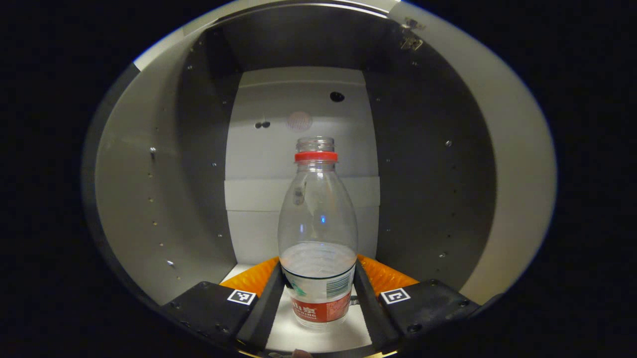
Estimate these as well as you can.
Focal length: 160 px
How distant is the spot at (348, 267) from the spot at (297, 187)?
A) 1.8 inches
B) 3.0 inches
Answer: B
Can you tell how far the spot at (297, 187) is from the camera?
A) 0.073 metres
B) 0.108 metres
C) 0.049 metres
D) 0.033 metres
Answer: B
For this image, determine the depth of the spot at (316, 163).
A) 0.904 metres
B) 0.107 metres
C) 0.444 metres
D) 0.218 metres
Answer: B
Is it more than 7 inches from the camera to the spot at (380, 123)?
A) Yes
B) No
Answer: A
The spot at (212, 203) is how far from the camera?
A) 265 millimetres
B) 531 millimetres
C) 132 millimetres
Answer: A
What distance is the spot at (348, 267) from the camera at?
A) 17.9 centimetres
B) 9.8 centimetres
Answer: B
